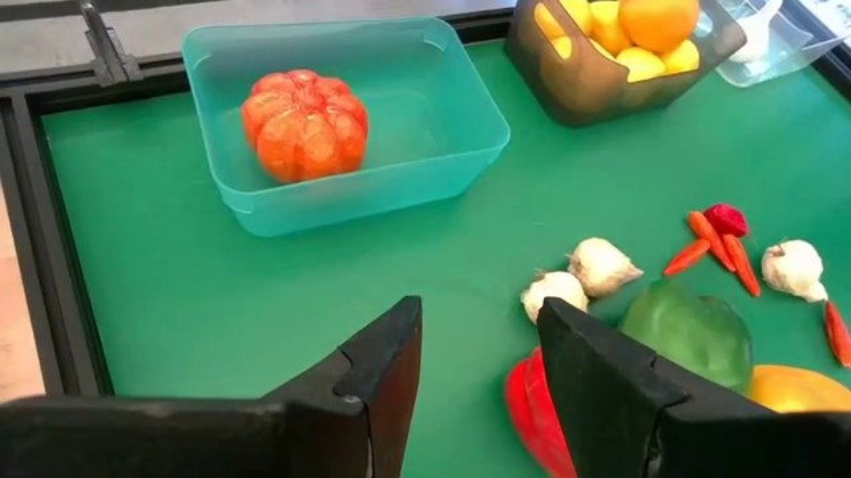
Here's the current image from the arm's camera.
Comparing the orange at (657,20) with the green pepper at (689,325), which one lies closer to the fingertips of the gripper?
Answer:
green pepper
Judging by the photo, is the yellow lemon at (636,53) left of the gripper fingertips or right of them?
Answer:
right
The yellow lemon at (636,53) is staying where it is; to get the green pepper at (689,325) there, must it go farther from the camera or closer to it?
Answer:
farther
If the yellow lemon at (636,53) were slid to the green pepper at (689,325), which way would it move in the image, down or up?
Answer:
down
